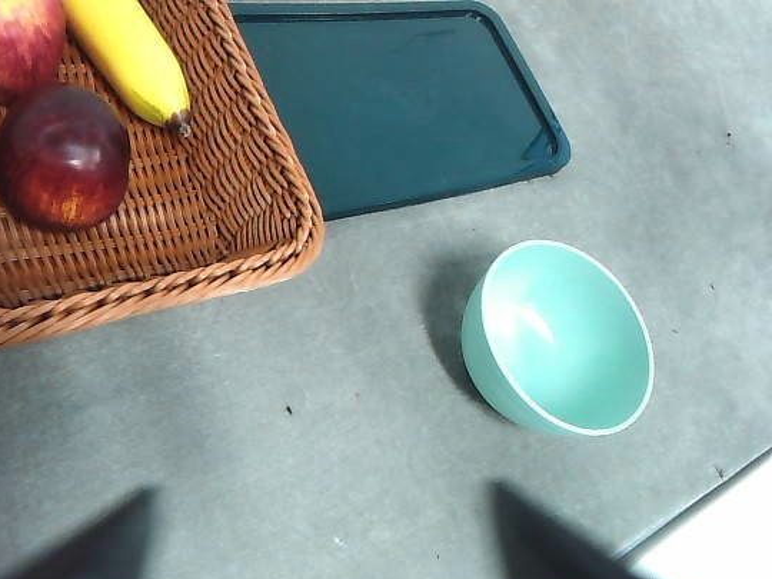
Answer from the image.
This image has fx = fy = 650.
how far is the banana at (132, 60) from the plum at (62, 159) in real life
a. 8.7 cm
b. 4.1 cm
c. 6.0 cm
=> a
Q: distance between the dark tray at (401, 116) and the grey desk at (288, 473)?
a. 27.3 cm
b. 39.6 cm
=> a
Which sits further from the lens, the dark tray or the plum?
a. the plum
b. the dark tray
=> b
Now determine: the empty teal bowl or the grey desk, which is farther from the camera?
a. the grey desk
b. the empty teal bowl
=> b
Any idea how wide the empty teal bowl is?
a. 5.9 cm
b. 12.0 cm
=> b
